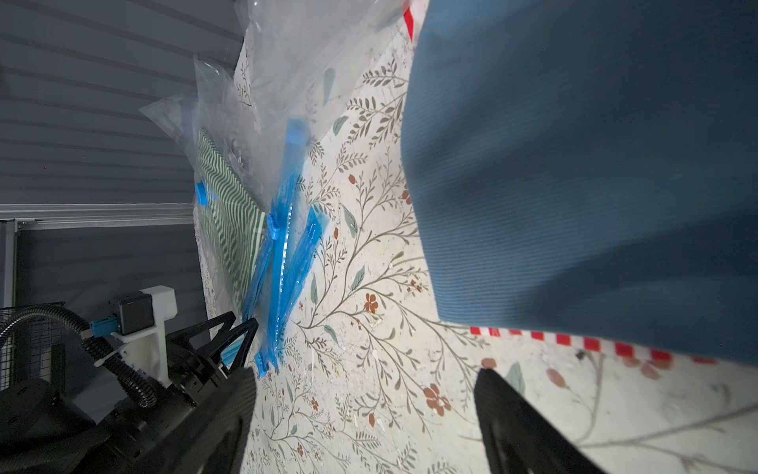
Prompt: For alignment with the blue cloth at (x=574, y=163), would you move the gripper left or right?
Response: right

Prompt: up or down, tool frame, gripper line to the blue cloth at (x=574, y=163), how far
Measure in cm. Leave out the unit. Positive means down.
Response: -6.7

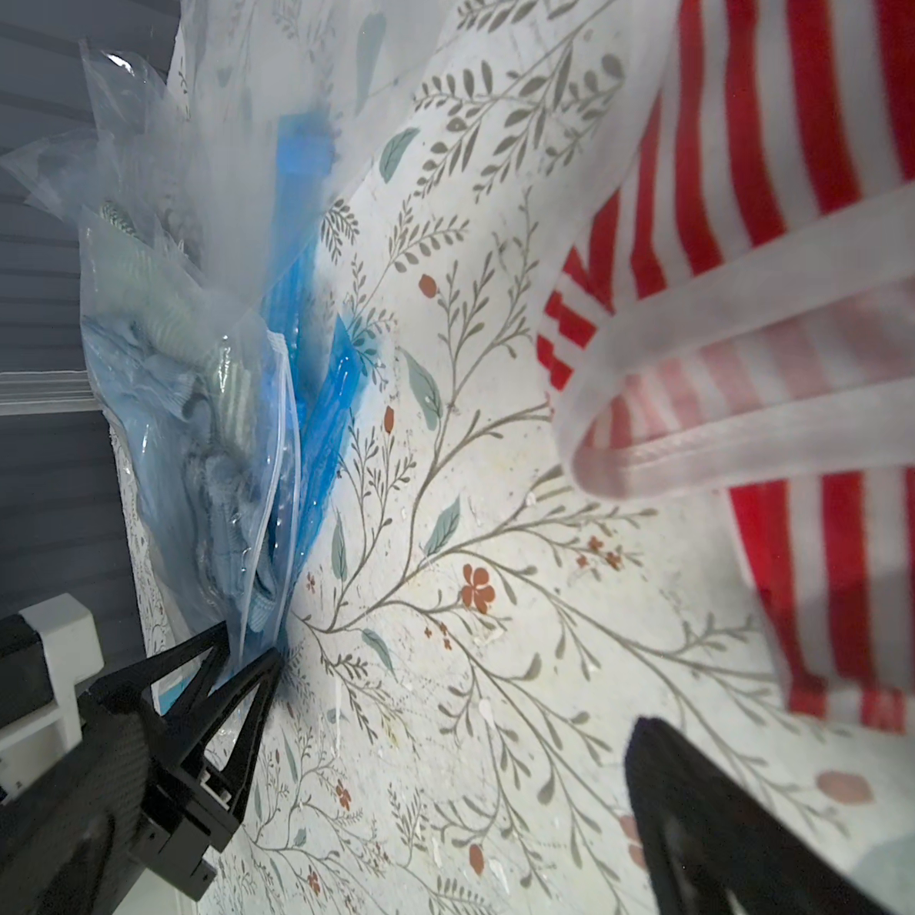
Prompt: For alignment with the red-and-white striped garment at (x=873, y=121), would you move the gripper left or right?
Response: right

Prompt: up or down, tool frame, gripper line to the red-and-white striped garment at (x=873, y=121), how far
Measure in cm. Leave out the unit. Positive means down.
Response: -9.5

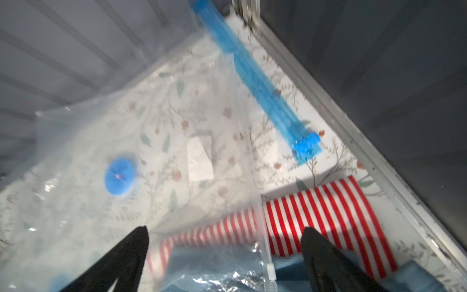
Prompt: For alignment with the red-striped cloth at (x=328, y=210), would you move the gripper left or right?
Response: right

